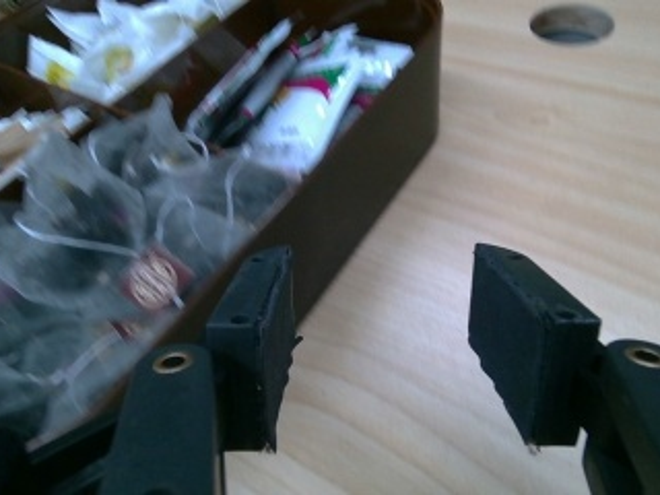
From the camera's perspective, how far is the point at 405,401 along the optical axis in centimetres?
16.3

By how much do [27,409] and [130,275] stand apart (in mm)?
46

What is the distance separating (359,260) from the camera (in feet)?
0.664

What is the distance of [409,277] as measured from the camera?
7.59 inches

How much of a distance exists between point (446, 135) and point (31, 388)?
0.691 ft

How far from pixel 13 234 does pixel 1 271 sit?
0.018 m

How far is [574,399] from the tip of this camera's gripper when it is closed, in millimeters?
52

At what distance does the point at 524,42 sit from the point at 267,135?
0.610 ft

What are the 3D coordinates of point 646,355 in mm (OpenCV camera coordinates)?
(47, 16, 65)

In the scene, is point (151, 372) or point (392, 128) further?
point (392, 128)

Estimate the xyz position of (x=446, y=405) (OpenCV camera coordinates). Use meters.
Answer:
(0.042, 0.057, 0.160)

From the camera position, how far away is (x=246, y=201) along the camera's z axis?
0.159 m

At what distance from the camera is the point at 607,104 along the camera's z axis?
233 millimetres

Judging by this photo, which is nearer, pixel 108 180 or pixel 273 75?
pixel 108 180

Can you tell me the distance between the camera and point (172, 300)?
14.3 cm

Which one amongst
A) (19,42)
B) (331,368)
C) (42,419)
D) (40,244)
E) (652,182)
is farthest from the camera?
(19,42)

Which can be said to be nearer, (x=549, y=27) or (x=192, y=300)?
(x=192, y=300)

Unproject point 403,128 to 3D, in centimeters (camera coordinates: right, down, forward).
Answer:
(3.2, -5.2, 19.6)

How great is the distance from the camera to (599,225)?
191 mm

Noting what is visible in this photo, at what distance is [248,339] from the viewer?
0.234ft

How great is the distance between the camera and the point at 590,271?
7.07 inches

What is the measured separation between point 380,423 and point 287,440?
3.4 cm

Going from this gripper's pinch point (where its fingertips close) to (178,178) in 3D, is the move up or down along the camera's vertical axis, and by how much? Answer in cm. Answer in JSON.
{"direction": "up", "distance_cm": 3.3}

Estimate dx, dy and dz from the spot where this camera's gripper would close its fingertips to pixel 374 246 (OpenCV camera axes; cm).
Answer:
(0.8, -0.7, 9.4)

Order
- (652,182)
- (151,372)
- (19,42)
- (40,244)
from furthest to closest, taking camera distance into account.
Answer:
(19,42) > (652,182) > (40,244) > (151,372)

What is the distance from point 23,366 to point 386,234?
0.145 meters

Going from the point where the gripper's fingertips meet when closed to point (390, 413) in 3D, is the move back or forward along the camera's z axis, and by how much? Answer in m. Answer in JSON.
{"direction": "forward", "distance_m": 0.049}
